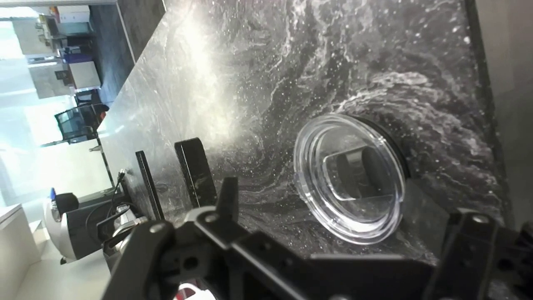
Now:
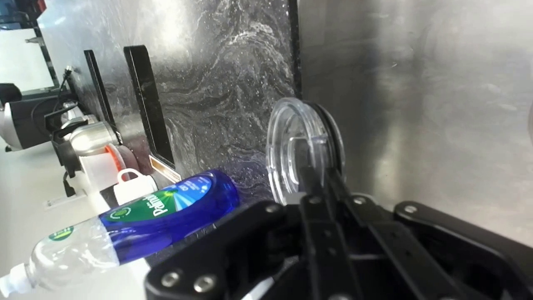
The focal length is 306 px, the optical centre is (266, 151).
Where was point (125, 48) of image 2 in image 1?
[175, 144]
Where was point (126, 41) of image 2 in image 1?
[177, 136]
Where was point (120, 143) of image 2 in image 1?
hidden
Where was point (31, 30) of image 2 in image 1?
[95, 140]
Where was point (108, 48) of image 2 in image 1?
[158, 147]
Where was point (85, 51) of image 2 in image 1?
[136, 153]
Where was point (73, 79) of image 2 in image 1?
[126, 181]
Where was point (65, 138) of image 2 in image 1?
[115, 247]
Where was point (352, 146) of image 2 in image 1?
out of view
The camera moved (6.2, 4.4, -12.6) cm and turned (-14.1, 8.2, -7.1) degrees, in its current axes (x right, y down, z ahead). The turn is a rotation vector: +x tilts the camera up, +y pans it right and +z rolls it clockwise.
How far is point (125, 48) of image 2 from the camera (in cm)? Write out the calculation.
Match in image 1: (175, 144)
Lens distortion: small
Corrected for the turn = (175, 144) rotated by (14.1, -8.2, 7.1) degrees = (126, 49)
Shift in x = 126 - 125 = 1 px, too small to triangulate
Depth ≈ 63.9 cm
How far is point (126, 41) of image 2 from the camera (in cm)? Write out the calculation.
Match in image 1: (177, 136)
Lens distortion: small
Corrected for the turn = (177, 136) rotated by (14.1, -8.2, 7.1) degrees = (129, 40)
Shift in x = 129 - 126 = 3 px, too small to triangulate
Depth ≈ 61.5 cm
